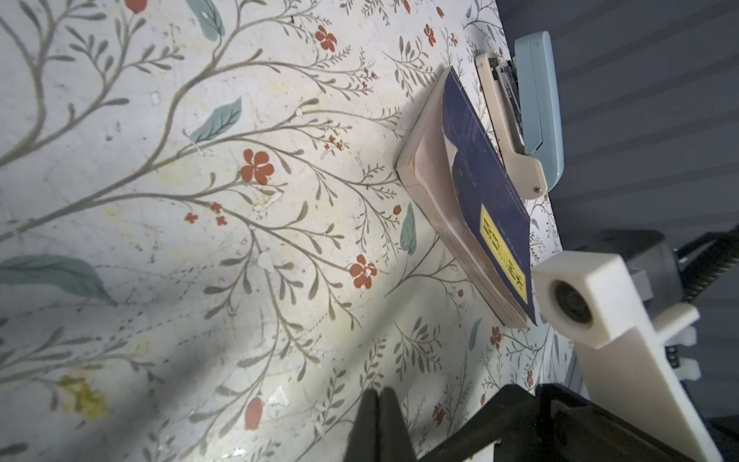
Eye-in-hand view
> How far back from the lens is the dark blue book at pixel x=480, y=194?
256 mm.
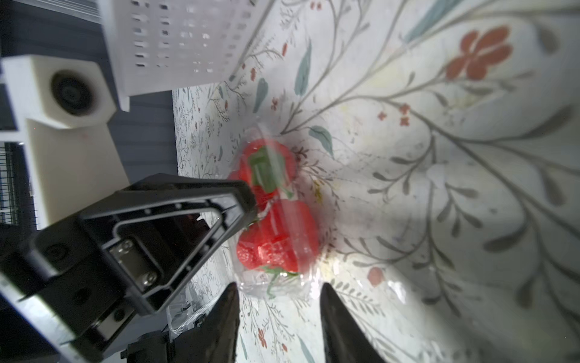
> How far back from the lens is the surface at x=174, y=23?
134 mm.
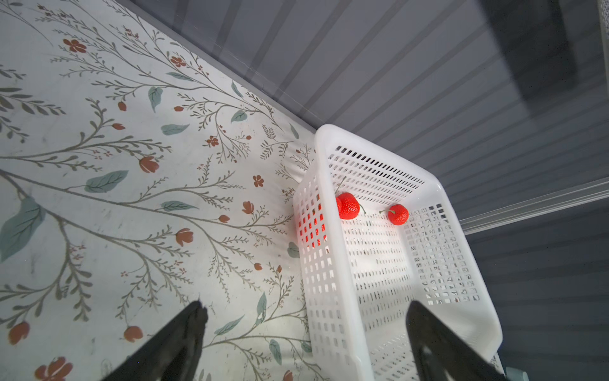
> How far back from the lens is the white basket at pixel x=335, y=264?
170 mm.
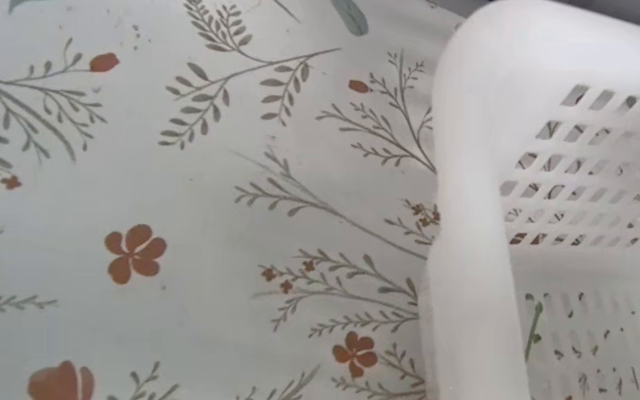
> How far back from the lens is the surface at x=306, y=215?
208 mm.
